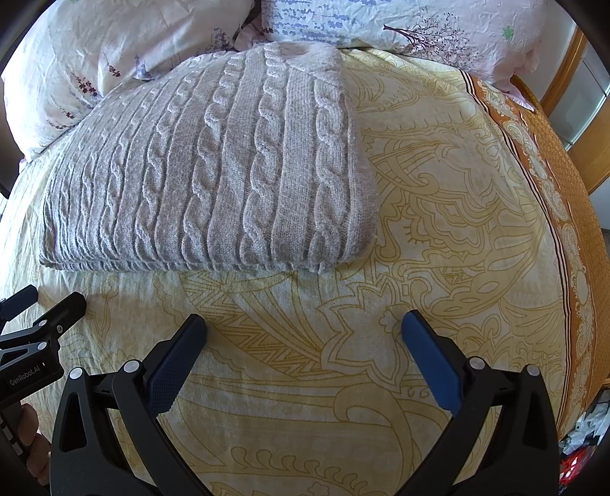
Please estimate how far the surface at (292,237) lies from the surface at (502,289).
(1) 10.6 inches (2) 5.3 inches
(2)
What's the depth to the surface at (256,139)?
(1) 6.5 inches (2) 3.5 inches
(2)
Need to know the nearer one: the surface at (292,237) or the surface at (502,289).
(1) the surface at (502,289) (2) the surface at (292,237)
(2)
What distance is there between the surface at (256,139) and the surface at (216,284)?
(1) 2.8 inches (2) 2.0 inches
(1)
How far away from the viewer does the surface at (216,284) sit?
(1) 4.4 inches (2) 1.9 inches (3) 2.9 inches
(1)
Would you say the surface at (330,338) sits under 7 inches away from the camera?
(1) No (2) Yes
(2)
